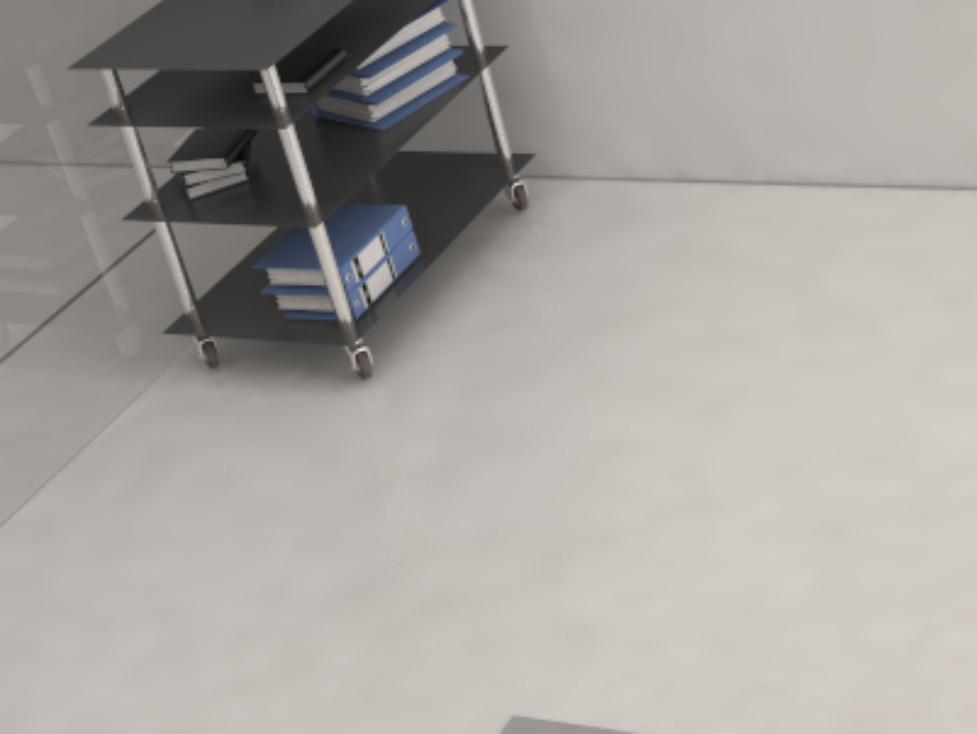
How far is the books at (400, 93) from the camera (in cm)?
553.6
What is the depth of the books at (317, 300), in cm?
538.7
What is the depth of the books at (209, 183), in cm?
531.0
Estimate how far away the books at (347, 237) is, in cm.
535.1
